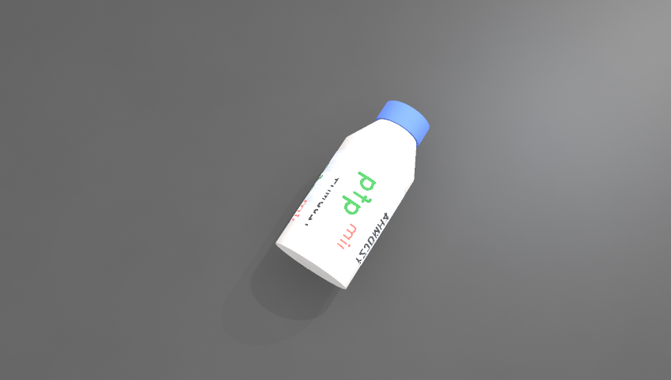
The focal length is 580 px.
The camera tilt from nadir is 15°.
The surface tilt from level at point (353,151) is 33°.
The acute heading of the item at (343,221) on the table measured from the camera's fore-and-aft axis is 33°.
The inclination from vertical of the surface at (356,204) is 77°.
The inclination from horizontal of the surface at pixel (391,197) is 53°.
